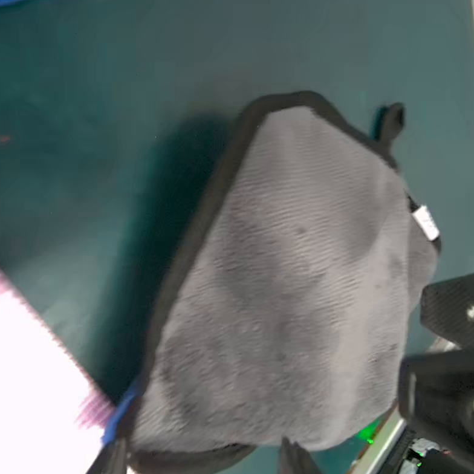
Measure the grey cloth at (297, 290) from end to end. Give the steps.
Real size ≈ 13.5 cm
Edges: (250, 444), (348, 128)
Size in the image = √((348 − 250)² + (444 − 128)²) = 331 px
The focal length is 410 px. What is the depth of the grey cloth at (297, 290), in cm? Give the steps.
Depth = focal length × real size / size in the image = 410 × 13.5 / 331 = 16.7 cm
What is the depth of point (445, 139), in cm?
34.0
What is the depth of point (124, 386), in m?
0.166
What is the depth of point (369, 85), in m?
0.258
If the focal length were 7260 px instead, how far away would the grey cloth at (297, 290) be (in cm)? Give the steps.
Depth = focal length × real size / size in the image = 7260 × 13.5 / 331 = 296.1 cm
